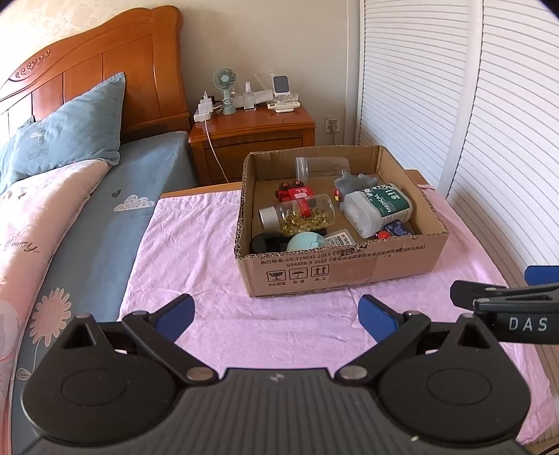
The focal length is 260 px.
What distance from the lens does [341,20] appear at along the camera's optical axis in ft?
2.998

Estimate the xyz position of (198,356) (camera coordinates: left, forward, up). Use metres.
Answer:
(0.089, 0.261, -0.136)

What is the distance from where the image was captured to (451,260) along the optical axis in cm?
32.7

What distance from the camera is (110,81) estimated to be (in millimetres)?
793

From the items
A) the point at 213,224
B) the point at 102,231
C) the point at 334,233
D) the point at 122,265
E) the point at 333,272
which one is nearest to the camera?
the point at 333,272

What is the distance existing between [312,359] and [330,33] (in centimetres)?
132.9

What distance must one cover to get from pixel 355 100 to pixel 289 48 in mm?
438

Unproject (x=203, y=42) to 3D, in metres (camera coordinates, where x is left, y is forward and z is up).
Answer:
(0.338, 0.918, 0.880)

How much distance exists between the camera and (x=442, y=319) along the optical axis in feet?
0.867

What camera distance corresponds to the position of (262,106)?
3.447 ft

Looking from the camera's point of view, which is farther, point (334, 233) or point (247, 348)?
point (334, 233)

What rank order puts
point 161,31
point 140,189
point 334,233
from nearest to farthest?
point 334,233 → point 140,189 → point 161,31

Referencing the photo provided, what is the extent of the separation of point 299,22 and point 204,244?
115.6cm

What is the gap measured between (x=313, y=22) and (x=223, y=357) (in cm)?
133.3

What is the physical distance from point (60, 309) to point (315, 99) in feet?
4.410

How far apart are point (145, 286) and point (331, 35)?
1.292 metres

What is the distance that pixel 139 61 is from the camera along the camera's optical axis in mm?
800

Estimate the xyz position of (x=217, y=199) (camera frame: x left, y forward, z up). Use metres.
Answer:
(0.109, 0.465, 0.064)

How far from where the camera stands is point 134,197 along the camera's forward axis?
0.658 m

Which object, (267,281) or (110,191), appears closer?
(267,281)

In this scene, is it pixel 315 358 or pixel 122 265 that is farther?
pixel 122 265

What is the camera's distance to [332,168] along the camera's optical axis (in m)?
0.422

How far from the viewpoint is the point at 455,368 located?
5.2 centimetres
